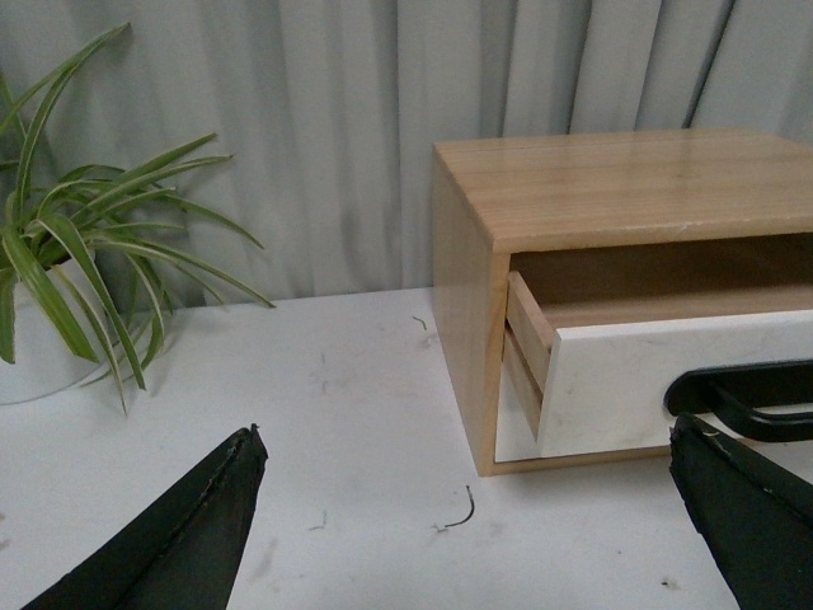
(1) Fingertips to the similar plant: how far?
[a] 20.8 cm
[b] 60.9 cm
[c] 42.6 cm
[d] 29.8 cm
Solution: [c]
